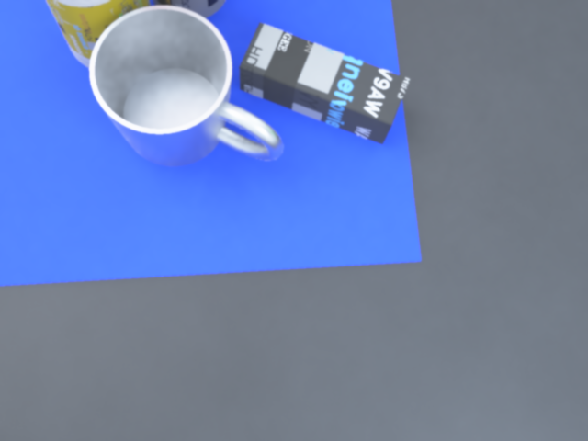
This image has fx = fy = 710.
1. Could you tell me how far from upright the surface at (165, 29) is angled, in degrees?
4
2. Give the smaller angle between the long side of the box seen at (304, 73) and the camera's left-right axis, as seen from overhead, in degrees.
21
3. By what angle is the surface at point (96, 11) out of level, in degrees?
90
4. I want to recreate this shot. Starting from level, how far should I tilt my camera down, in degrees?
75
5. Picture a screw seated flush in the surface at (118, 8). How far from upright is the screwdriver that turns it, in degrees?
90
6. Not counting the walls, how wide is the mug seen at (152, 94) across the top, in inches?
3
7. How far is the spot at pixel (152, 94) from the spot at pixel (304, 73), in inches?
4
